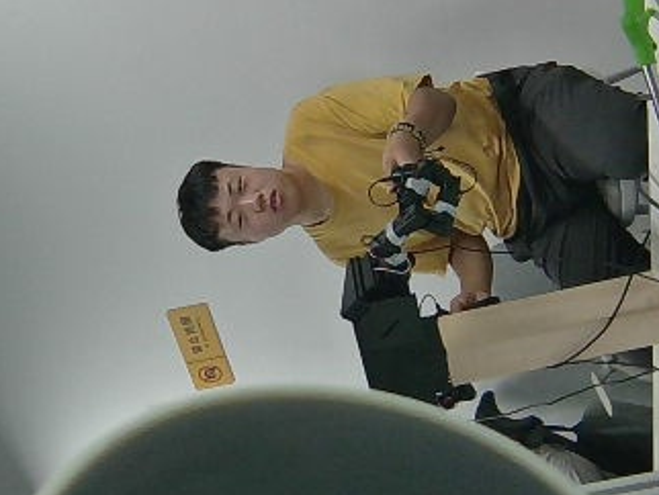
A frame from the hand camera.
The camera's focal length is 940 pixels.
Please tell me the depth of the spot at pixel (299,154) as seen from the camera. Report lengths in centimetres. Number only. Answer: 221
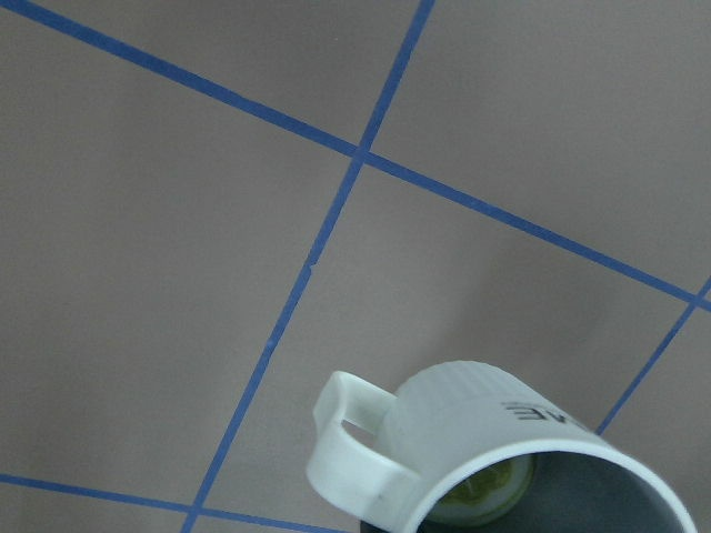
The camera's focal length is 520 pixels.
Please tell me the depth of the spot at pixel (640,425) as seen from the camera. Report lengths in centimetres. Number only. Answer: 60
